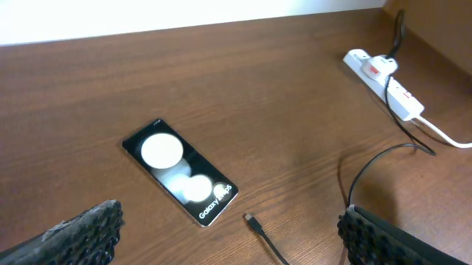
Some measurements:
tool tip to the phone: 9 inches
